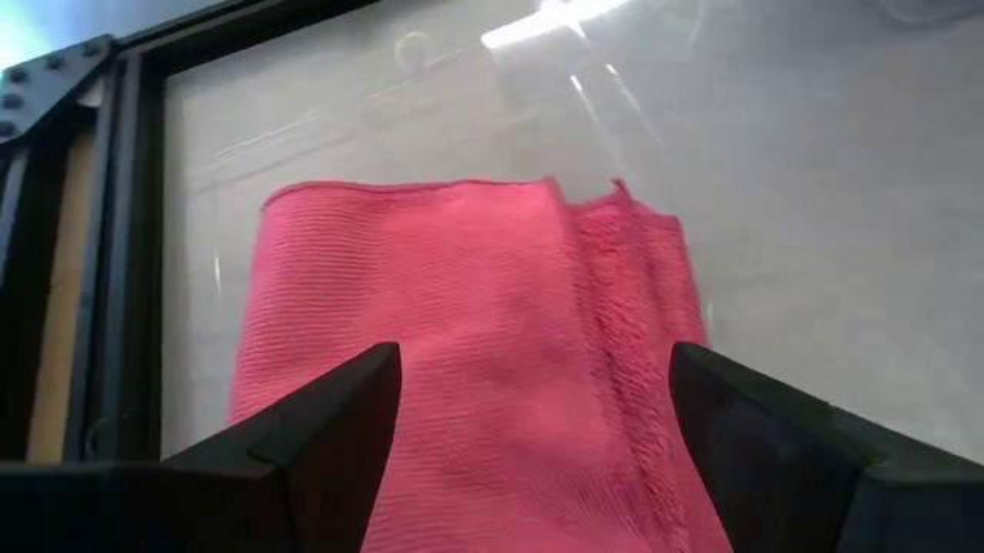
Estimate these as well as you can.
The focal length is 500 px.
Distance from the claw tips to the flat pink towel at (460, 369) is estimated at 5.9 cm.
